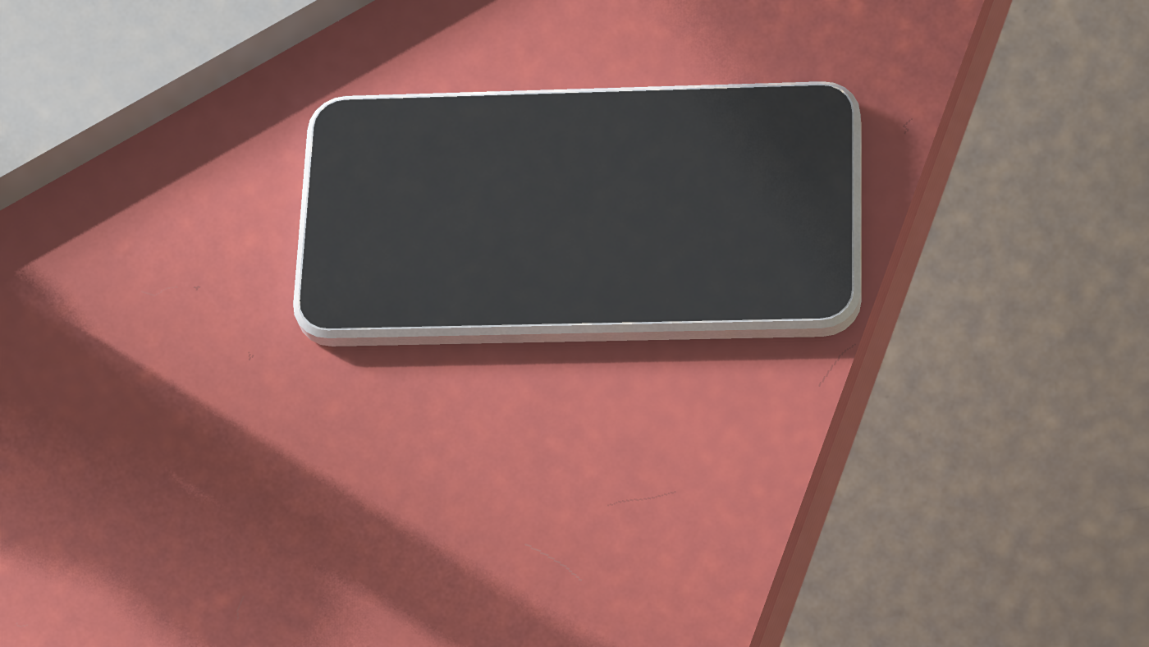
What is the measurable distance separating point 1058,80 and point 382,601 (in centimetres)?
102.7

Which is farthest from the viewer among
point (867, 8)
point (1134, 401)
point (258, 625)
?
point (1134, 401)

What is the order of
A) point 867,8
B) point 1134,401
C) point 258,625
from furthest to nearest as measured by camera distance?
point 1134,401 > point 867,8 > point 258,625

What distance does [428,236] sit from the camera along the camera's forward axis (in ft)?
2.59

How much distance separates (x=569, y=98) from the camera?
80.1 cm

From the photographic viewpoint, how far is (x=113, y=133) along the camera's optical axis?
81.7 centimetres

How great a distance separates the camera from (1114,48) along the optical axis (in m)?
1.72

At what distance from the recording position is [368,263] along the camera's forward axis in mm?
788

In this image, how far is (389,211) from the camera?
79.4cm

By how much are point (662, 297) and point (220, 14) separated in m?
0.14

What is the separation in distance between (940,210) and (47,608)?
3.244ft

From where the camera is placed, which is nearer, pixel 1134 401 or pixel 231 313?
pixel 231 313

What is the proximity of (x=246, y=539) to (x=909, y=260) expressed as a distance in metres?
0.18

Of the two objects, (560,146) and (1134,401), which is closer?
(560,146)

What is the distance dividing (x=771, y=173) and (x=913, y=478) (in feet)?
2.83

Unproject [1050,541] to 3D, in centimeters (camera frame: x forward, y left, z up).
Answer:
(160.7, -24.5, -11.2)

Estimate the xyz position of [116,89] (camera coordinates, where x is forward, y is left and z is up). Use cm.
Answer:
(81.3, 11.9, 6.1)

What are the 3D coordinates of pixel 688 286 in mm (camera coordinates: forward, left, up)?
(774, -28, 9)

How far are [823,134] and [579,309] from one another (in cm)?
7.7

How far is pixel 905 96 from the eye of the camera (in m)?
0.80

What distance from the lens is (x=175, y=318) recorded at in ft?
2.62

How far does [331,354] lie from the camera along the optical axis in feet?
2.59
